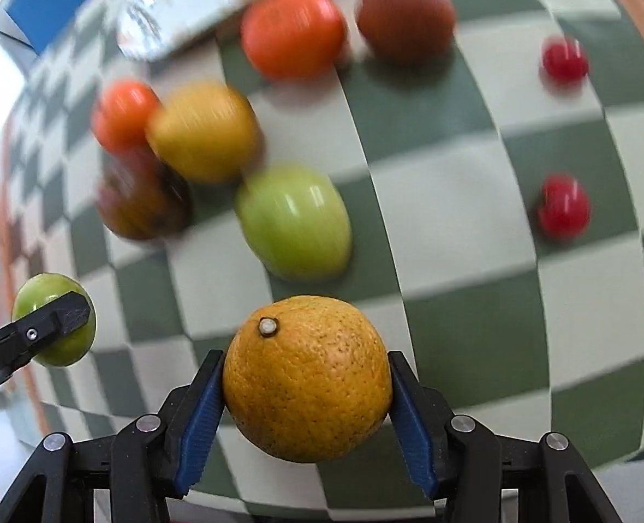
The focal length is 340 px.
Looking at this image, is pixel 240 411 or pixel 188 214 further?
pixel 188 214

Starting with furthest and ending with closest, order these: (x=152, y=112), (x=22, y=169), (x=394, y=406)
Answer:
(x=22, y=169) > (x=152, y=112) > (x=394, y=406)

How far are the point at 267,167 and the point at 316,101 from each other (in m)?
0.05

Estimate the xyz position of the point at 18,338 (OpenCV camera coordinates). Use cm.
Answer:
(-15.3, 3.8, 11.5)

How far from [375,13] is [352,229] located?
0.392 ft

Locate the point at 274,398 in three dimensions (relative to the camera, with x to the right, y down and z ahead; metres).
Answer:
(-0.013, 0.039, 0.089)

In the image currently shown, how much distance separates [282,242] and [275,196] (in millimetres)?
21

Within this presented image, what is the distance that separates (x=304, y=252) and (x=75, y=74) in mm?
410

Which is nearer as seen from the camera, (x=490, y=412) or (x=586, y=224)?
(x=586, y=224)

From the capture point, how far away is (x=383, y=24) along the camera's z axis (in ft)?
0.45

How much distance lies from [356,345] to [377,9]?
156 millimetres

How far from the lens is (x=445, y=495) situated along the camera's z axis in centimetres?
6.1

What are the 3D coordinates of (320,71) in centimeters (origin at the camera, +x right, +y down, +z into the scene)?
(0.0, -10.9, 17.2)

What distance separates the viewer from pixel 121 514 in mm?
41

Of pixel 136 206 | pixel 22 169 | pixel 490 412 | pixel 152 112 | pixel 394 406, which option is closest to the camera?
pixel 394 406

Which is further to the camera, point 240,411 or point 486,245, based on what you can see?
point 486,245

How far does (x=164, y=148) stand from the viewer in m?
0.16

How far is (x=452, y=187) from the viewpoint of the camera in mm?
167

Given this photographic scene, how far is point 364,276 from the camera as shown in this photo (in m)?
0.19

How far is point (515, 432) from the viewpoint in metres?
0.16

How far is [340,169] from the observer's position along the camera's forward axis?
0.19 metres

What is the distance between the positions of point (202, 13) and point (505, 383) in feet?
1.12

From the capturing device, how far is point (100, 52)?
0.27 m
